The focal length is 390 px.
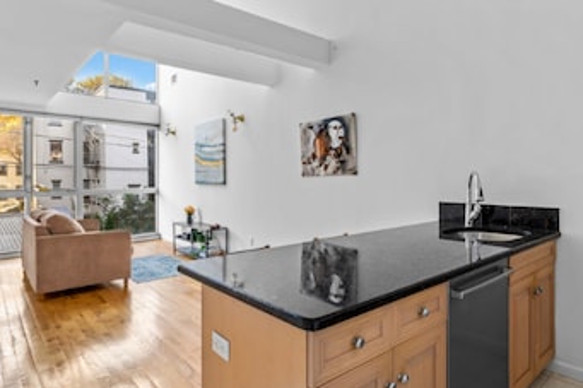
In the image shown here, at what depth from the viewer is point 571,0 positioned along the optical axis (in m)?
1.97

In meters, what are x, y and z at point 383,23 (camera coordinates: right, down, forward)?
(0.80, -1.44, 3.12)

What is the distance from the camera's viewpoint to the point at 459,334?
141 centimetres

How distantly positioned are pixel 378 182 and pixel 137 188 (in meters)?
5.69

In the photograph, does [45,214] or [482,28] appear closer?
[482,28]

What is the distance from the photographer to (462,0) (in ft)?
8.19

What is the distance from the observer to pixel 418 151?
293 centimetres

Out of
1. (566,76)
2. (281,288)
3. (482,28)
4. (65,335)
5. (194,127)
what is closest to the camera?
(281,288)

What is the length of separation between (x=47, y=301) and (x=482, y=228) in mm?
4147

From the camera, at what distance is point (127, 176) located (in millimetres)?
7656

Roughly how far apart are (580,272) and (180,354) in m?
2.63

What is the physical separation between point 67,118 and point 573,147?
7.30 metres

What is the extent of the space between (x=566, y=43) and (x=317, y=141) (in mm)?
2370

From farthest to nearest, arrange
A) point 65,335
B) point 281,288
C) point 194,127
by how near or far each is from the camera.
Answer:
1. point 194,127
2. point 65,335
3. point 281,288

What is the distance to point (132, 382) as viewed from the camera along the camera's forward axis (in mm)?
2566

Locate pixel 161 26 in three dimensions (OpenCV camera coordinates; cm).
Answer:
(-85, -115, 274)

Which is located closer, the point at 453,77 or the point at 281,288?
the point at 281,288

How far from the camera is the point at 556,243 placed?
2.14m

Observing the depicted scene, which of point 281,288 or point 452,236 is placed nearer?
point 281,288

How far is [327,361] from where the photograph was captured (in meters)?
1.02

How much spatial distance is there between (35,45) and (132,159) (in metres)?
4.36

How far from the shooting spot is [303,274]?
135 cm

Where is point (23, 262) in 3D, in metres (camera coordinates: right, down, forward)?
(-3.31, 0.83, 5.53)
